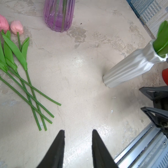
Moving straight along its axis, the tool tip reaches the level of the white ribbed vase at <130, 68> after 0.172 m.
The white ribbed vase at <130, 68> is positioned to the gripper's right.
